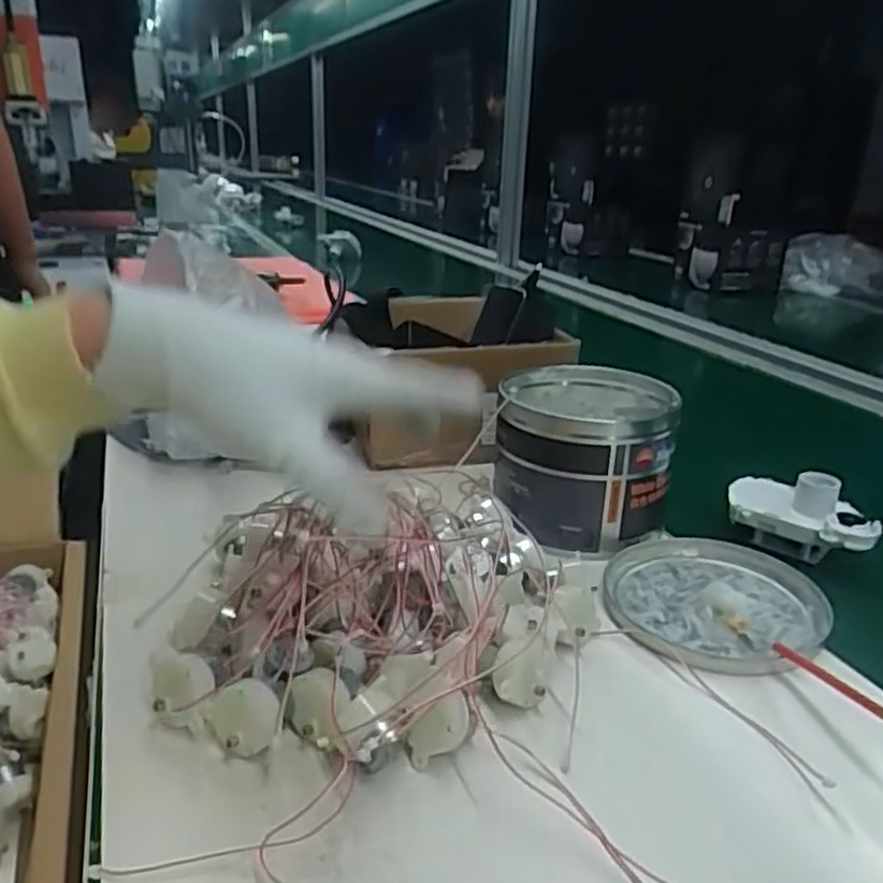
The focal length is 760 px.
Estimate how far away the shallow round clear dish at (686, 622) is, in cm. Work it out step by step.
Edges: (602, 576), (830, 634)
True size ≈ 14.8 cm
Size in pixels = √((830 − 602)² + (634 − 576)²) = 235 px
Distance = focal length × true size ÷ size in pixels = 760 × 14.8 ÷ 235 = 47.9 cm
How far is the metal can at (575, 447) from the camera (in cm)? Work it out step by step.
Edges: (493, 461), (672, 461)
True size ≈ 13.3 cm
Size in pixels = 672 − 493 = 179 px
Distance = focal length × true size ÷ size in pixels = 760 × 13.3 ÷ 179 = 56.5 cm
